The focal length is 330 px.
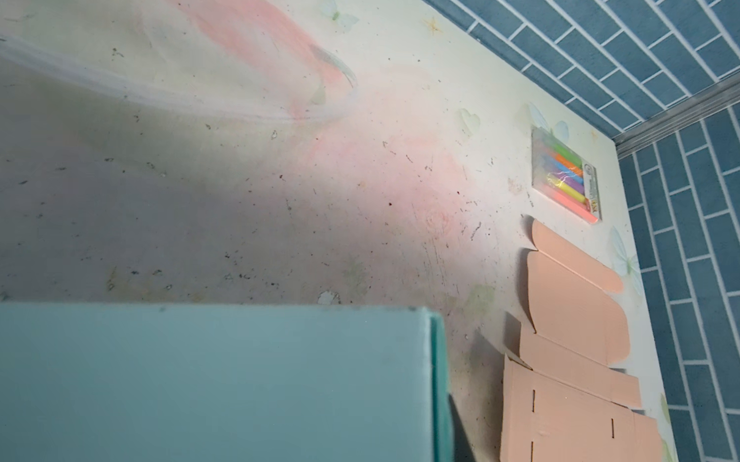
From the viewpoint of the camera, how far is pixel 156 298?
23.6 centimetres

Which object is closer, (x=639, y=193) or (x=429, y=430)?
(x=429, y=430)

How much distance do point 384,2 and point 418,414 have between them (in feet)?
1.545

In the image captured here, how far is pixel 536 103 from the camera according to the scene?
0.525 meters

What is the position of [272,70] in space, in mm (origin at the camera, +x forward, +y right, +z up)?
(321, -87, 138)

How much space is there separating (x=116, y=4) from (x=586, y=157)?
644 mm

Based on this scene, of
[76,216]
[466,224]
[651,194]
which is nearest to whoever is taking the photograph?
[76,216]

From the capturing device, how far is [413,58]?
41.5 cm

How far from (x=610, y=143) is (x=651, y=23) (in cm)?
22.7

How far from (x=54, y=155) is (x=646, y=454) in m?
0.648

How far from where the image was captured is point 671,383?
50.2 centimetres

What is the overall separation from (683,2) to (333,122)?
0.536 m

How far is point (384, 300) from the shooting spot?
302mm

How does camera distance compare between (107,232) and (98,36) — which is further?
(98,36)

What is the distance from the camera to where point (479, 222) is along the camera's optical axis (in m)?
0.383

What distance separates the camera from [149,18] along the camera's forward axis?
28.7cm

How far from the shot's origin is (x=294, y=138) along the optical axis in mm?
311

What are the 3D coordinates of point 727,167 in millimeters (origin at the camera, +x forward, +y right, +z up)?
(491, 617, 103)

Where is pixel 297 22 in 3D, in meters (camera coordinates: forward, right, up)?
(0.350, -0.071, 0.199)

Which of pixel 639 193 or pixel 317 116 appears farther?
pixel 639 193

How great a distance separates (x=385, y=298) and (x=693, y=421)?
563mm

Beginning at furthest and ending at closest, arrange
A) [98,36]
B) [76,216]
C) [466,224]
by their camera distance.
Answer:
[466,224] > [98,36] > [76,216]

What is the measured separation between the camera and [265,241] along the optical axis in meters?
0.275
